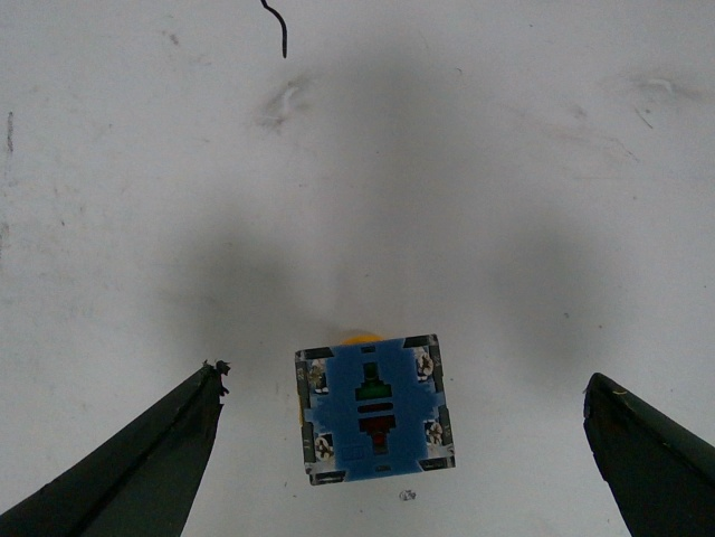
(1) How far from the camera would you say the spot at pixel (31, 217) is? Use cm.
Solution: roughly 18.7 centimetres
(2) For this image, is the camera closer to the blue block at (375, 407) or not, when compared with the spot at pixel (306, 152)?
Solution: yes
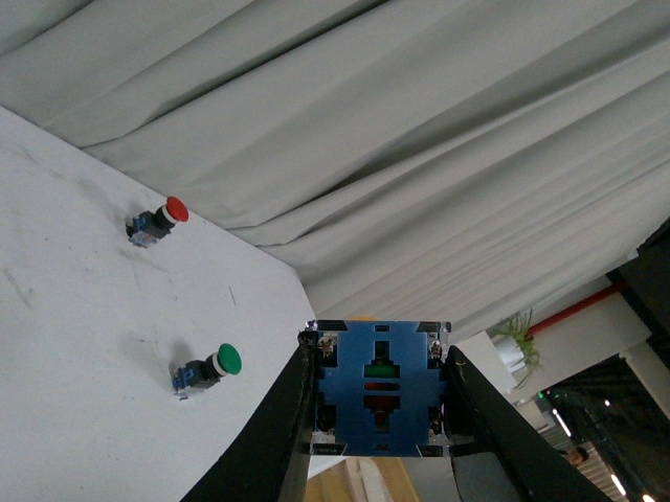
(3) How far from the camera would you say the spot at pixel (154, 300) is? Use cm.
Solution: roughly 52.3 centimetres
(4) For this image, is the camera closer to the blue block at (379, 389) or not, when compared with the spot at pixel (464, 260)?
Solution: yes
